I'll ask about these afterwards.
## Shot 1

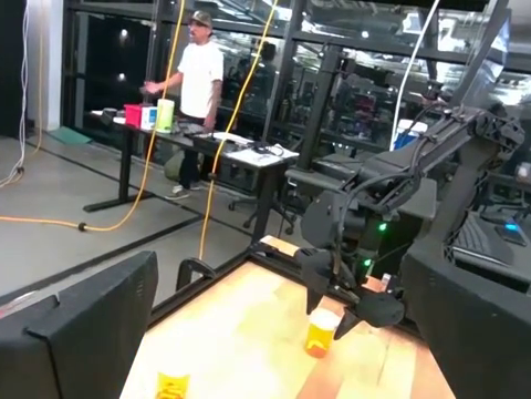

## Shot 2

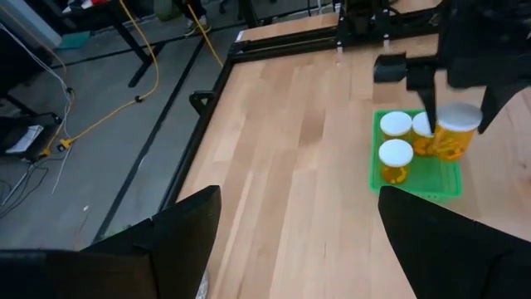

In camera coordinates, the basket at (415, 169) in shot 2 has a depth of 44 centimeters.
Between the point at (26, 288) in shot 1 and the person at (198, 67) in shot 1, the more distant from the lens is the person at (198, 67) in shot 1.
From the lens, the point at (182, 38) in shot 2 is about 319 centimeters away.
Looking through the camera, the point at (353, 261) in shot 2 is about 39 centimeters away.
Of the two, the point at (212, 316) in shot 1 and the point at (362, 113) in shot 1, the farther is the point at (362, 113) in shot 1.
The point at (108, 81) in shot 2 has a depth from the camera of 314 centimeters.
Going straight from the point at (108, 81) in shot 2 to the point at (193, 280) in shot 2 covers 368 centimeters.
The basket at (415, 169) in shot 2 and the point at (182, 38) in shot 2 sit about 333 centimeters from each other.
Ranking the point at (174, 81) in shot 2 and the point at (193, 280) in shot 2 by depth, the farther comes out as the point at (174, 81) in shot 2.
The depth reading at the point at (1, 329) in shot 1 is 6 centimeters.
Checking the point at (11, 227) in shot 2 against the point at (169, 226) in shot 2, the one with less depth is the point at (169, 226) in shot 2.
